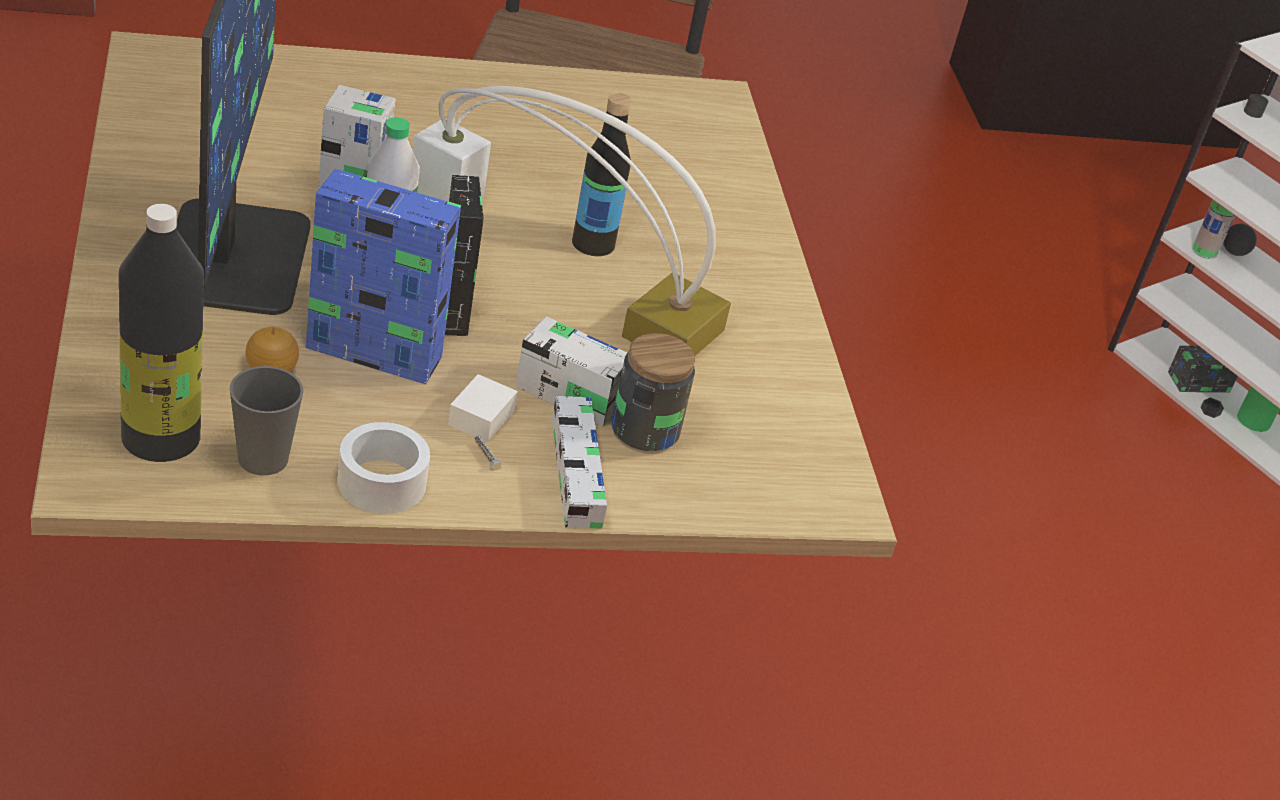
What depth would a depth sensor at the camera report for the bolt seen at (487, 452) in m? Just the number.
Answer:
2.18
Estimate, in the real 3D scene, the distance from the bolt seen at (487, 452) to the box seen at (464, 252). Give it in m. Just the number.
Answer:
0.26
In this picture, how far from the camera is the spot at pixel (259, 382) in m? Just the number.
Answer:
2.10
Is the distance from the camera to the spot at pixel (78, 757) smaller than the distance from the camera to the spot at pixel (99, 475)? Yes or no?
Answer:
no
